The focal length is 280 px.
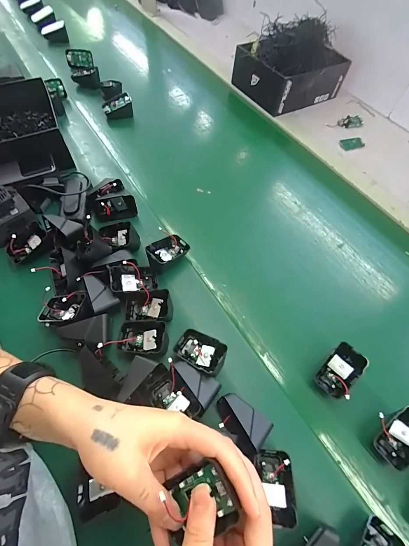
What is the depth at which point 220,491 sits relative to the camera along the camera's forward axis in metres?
0.201

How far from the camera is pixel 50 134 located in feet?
1.665

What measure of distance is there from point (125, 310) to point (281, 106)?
0.623 meters

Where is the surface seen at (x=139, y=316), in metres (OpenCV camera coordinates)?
(-0.095, 0.064, 0.415)

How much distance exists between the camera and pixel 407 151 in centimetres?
69.7

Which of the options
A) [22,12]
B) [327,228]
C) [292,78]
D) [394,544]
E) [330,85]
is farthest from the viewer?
[22,12]

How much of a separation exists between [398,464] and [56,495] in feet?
1.292

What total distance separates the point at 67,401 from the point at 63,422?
0.058 feet

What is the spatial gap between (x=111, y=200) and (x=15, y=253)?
0.570ft

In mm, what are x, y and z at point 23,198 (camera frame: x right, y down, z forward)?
(-311, -128, 487)

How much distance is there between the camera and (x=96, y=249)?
1.410ft

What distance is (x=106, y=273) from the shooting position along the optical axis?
43.4cm

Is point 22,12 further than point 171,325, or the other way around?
point 22,12

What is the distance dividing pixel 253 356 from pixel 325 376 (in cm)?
10.0

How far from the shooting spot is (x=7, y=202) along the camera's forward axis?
458mm

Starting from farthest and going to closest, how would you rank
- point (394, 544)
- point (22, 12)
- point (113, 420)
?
point (22, 12) > point (394, 544) > point (113, 420)

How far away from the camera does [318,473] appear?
0.346 m

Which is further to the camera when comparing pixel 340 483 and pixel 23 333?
pixel 23 333

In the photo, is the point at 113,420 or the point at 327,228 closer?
the point at 113,420

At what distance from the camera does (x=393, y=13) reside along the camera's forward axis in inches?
26.97

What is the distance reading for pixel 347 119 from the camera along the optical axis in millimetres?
724

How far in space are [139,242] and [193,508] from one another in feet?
1.207

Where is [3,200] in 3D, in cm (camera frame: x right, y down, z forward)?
(-32.5, -11.6, 45.7)
